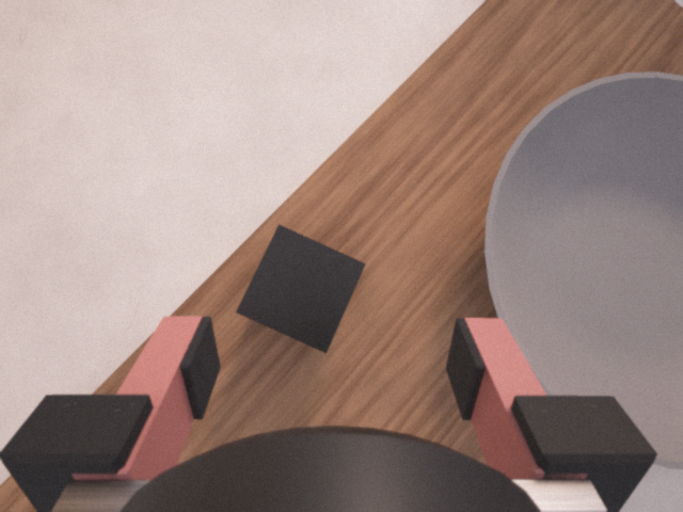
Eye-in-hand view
How much more forward travel do the fingers need to be level with the bowl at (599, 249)?
A) 46 millimetres
B) 99 millimetres
Answer: B
To get the tool pointing straight at the spot at (528, 57), which way do I go and by how much?
A) 114 millimetres right, 64 millimetres down
B) 114 millimetres right, 64 millimetres up
C) 114 millimetres left, 64 millimetres up
D) 114 millimetres left, 64 millimetres down
Answer: B
In the wrist cam view, is the spot at (478, 127) up or down from where the gripper points, and by how much?
A) 30 millimetres up
B) 30 millimetres down
Answer: A
Is the bowl to your left, gripper-wise?
A) No
B) Yes
Answer: A
Is the pointing axis of your fingers within 47 millimetres of the block?
A) No
B) Yes
Answer: B
Tell me the gap between the fingertips and the spot at (321, 224).
A) 51 millimetres
B) 25 millimetres
C) 103 millimetres
D) 12 millimetres
Answer: C
how far left-right is the spot at (478, 127) relative to the hand
A) 81 millimetres left
B) 81 millimetres right
Answer: B
Along the direction of approach, how far does the block lie ahead of the tips?
A) 48 millimetres
B) 30 millimetres
Answer: A
